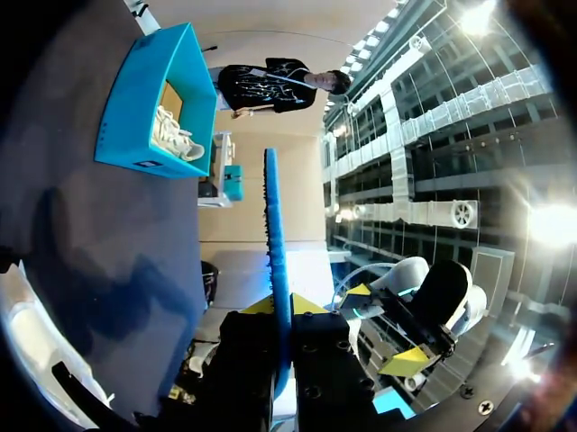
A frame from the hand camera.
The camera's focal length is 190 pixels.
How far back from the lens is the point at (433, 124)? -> 8.4 feet
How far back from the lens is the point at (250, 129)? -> 7.9 feet
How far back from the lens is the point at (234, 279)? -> 6.9 feet
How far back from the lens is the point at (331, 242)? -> 22.8 feet
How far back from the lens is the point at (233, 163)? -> 7.6 feet
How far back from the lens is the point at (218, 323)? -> 6.1 feet
